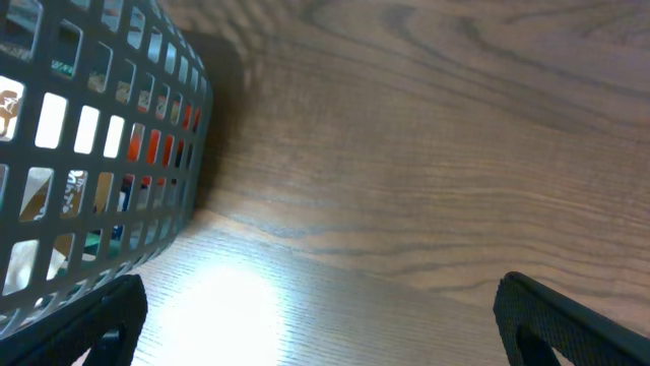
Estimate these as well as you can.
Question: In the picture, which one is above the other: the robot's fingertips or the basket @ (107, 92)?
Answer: the basket @ (107, 92)

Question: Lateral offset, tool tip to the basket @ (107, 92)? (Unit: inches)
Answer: 4.9 inches to the left

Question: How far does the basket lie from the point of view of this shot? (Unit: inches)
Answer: 7.5 inches

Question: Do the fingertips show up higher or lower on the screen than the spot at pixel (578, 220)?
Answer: lower

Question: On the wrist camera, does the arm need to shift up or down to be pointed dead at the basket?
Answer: up

